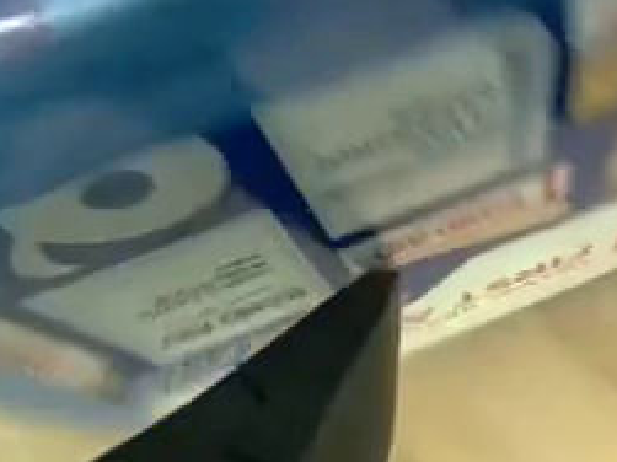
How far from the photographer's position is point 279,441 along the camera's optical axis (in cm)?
6.5

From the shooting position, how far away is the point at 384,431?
0.094 meters

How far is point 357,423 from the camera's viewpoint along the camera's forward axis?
0.258 ft

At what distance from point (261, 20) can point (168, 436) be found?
0.109 ft

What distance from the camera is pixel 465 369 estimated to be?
200mm

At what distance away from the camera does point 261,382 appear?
75 mm

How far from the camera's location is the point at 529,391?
0.637ft

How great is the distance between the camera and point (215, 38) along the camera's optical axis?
0.211 ft

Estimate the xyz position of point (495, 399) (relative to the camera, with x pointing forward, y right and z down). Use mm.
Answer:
(197, 47, 42)

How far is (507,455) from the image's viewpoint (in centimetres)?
19.6

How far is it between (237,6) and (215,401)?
3.3cm

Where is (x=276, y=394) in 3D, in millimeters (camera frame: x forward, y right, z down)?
(72, -2, 14)

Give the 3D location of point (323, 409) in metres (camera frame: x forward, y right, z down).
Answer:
(0.069, 0.002, 0.015)

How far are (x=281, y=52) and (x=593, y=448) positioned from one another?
0.156m

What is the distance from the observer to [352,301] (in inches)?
3.69
